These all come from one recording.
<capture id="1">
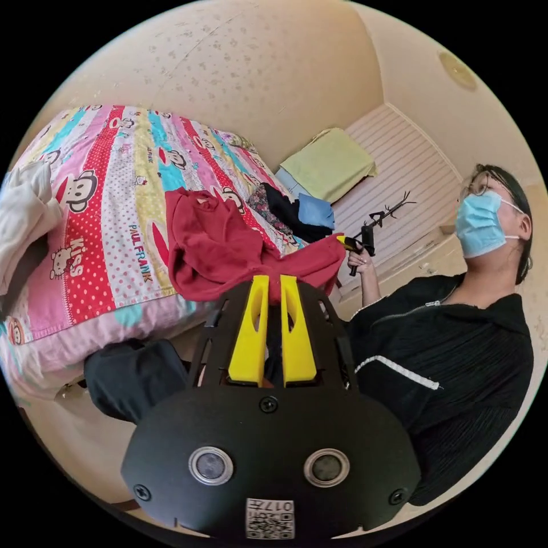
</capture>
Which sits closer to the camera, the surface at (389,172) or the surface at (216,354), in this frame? the surface at (216,354)
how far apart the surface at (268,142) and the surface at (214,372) about 2.52m
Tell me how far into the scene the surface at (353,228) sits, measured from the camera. about 2.52m
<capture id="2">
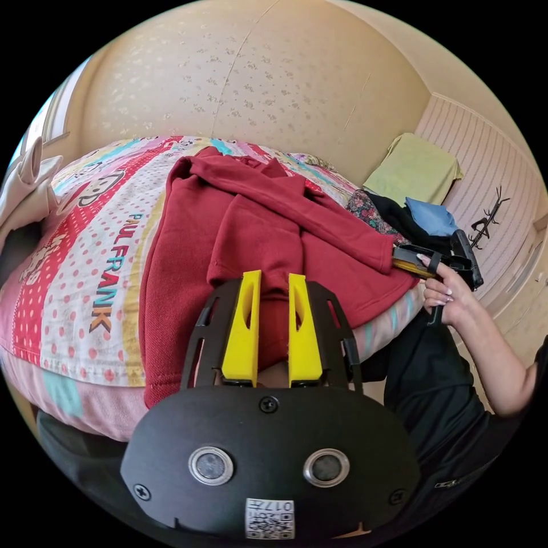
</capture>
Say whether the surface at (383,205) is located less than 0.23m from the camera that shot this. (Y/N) N
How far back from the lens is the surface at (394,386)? about 0.28m
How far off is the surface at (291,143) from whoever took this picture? about 1.28m
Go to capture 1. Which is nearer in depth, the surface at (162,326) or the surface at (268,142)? the surface at (162,326)
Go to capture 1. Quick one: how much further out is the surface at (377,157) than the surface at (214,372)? about 1.75m
